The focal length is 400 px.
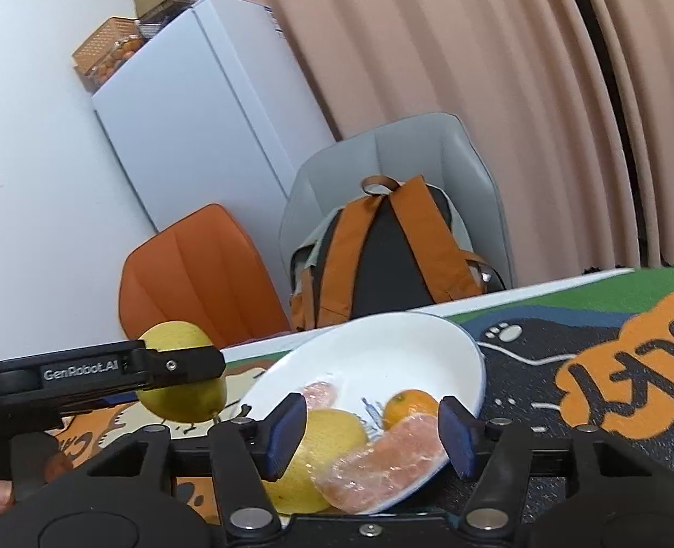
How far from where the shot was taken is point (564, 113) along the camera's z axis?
43.67 inches

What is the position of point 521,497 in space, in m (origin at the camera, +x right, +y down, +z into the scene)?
(0.032, 0.039, 0.057)

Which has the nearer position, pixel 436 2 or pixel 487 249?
pixel 487 249

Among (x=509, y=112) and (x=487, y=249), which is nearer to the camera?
(x=487, y=249)

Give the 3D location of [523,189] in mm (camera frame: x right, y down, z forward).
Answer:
(643, -305, 1277)

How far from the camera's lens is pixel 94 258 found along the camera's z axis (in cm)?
101.4

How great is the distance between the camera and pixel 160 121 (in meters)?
1.031

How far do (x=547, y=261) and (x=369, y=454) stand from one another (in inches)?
54.97

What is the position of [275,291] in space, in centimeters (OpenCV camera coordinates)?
(-16.7, 4.6, 108.7)

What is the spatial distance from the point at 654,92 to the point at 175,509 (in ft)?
4.949

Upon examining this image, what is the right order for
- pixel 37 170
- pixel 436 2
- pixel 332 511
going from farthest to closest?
pixel 436 2 > pixel 37 170 > pixel 332 511

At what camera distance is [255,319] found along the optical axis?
3.527ft

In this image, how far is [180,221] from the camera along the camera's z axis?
112.6 centimetres

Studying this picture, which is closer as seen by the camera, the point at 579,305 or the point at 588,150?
the point at 579,305

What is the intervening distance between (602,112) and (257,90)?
1059mm

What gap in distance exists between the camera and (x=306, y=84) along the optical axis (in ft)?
4.285

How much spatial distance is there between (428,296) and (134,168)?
3.330 feet

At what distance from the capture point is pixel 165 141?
3.473 ft

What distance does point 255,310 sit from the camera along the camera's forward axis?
1.062 meters

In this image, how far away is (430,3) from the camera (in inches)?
41.69

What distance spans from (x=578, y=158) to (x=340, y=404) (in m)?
1.284

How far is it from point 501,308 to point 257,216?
864mm

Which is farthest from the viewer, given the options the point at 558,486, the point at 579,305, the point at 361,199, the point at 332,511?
the point at 361,199
